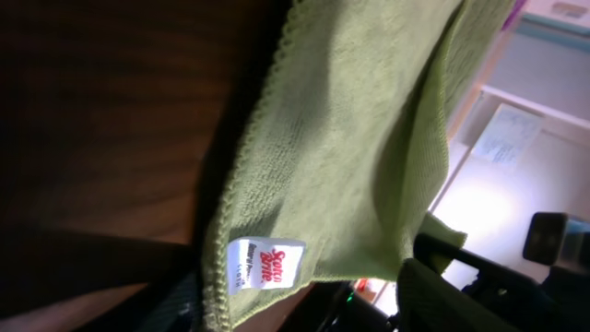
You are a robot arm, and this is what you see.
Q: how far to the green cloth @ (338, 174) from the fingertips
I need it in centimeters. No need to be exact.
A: ~7 centimeters
